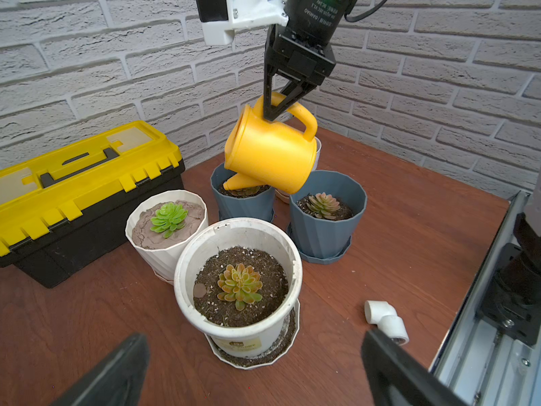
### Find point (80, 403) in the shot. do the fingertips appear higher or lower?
Higher.

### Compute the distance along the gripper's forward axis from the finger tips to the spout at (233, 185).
0.312 metres.

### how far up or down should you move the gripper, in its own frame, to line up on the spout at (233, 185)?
0.057 metres down.

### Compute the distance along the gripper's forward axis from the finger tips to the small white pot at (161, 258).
0.228 metres.

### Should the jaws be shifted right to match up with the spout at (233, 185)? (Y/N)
N.

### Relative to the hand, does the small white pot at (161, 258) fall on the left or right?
Left.

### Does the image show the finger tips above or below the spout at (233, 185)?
Below.

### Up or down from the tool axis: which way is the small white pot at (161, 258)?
Down.

